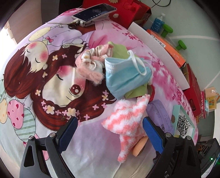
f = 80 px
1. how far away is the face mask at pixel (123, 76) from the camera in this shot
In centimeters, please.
12.8 cm
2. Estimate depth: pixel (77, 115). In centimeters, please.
13.5 cm
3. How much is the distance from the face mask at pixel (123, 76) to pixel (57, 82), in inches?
4.7 in
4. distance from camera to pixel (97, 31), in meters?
0.197 m
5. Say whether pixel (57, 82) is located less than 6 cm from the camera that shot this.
No
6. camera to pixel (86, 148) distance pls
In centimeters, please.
12.3 cm
